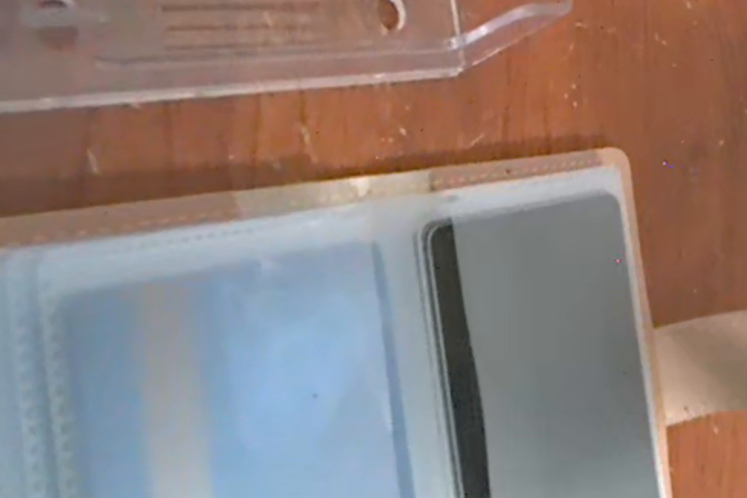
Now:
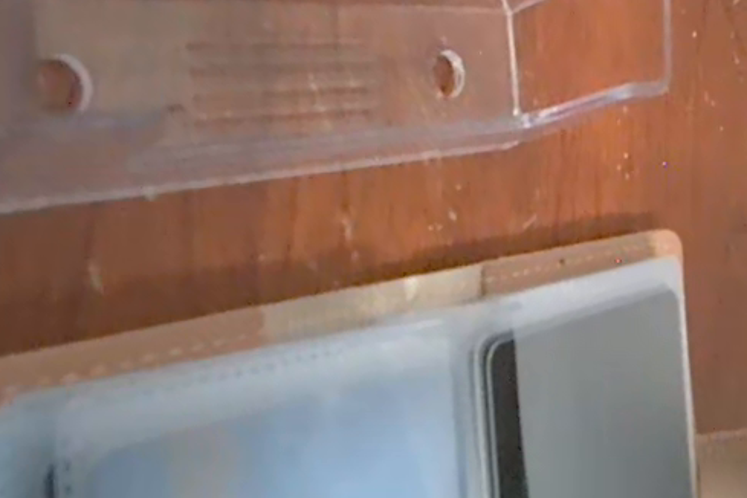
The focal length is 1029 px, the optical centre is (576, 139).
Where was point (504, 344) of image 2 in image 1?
[443, 228]
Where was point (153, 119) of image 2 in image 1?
[133, 44]
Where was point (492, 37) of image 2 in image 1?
out of view
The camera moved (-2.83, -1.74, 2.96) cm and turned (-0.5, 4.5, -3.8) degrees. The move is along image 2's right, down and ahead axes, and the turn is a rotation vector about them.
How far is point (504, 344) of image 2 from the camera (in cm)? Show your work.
In image 1: (443, 228)
Lens distortion: small, but non-square pixels can throw off triangulation
Estimated depth ≈ 15.5 cm
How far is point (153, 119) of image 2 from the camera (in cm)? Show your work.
In image 1: (133, 44)
Lens distortion: small
Without the rotation = (133, 44) rotated by (0.5, -4.5, 3.8) degrees = (41, -2)
Shift in y = -2 - 119 = -121 px
Pixels from centre = -2 - 139 = -141 px
Depth = (focal length · move down - pixels from centre · move ahead) / shift = (1029 · (-1.74) - (-141) · 2.96) / (-121) = (-1790.46 - (-417.36)) / (-121) = -1373.1 / (-121) = 11.3 cm
